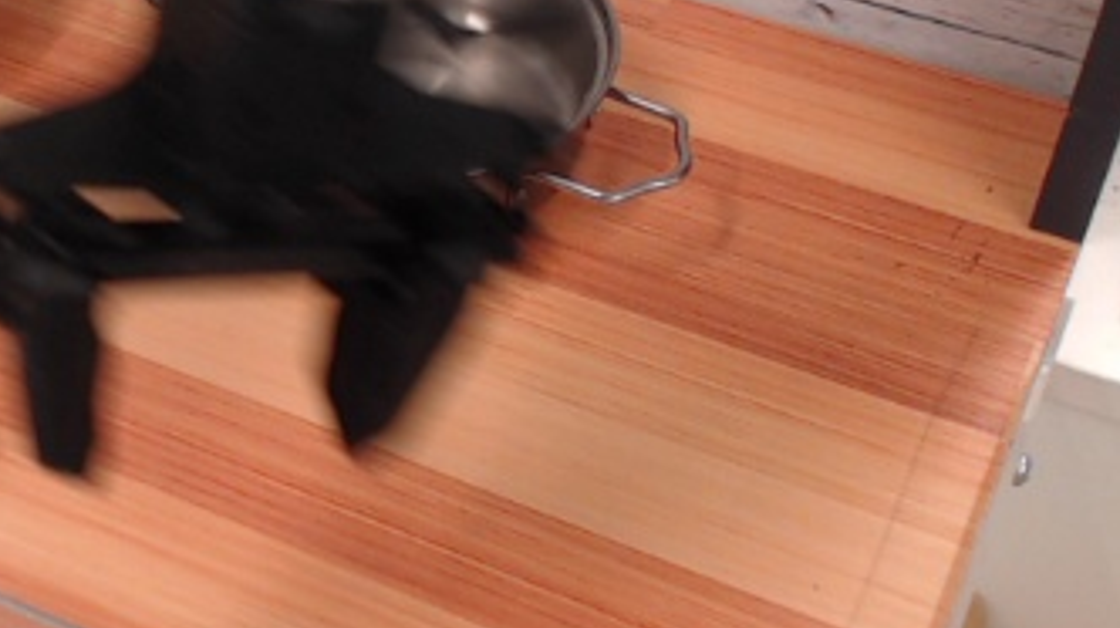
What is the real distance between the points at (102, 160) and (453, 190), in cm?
6.4
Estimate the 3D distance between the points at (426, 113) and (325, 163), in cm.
2.8
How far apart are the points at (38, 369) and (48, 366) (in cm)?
0.2
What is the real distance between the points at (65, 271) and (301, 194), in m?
0.040
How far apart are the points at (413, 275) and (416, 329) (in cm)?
1.1
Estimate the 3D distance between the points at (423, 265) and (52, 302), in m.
0.063
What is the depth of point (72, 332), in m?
0.335
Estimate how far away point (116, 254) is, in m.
0.338
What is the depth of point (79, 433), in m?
0.353
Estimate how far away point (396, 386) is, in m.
0.364
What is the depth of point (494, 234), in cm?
34.9
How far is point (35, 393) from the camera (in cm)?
34.5
